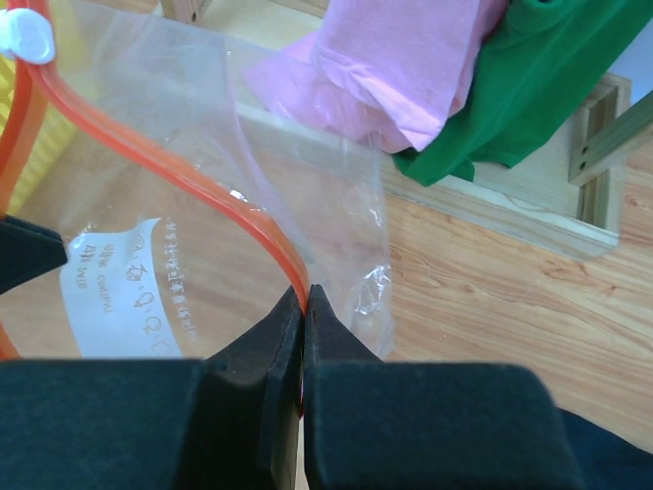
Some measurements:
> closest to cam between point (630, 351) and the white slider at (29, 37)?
white slider at (29, 37)
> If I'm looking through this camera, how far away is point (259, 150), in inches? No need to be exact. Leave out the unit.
18
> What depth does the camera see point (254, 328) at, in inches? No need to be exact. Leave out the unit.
4
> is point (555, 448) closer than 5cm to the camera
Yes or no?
Yes.
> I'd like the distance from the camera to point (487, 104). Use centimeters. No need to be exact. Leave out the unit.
26
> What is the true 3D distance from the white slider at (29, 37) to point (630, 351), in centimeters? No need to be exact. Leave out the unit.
54
